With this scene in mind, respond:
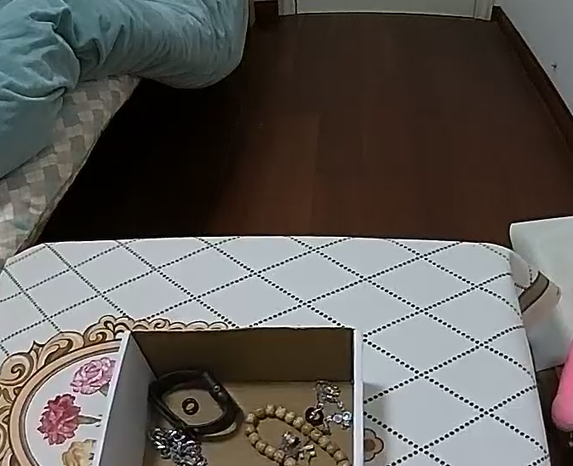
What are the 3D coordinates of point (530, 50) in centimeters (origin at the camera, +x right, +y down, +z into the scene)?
(85.8, -72.0, 173.5)

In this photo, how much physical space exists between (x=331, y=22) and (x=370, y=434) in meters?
2.083

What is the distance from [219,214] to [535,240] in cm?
74.7

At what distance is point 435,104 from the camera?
1594 mm

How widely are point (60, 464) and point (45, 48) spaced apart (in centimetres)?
57.3

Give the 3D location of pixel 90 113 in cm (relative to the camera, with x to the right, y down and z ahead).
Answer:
(-34.4, -21.5, 85.8)

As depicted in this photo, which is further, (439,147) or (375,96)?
(375,96)

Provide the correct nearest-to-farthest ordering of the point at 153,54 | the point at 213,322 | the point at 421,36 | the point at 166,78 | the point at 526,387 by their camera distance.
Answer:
1. the point at 526,387
2. the point at 213,322
3. the point at 153,54
4. the point at 166,78
5. the point at 421,36

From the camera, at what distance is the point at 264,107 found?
1.643 metres

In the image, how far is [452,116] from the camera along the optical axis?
1540 millimetres

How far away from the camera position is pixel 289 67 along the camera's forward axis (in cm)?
184.4

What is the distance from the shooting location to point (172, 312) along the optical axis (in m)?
0.492

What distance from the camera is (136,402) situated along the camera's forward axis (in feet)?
1.272

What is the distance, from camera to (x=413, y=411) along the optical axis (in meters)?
0.390

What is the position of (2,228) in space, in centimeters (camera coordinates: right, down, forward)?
(-37.5, -2.3, 62.1)

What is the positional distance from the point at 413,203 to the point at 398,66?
0.762 m

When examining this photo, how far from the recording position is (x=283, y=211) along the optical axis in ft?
4.161

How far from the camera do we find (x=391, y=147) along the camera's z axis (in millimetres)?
1430

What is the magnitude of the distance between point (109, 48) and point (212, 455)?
0.710 m

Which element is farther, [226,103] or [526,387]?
[226,103]

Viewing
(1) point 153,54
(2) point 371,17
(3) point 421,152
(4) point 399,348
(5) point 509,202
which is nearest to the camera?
(4) point 399,348

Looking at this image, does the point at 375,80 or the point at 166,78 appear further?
the point at 375,80

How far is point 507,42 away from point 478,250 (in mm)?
1831
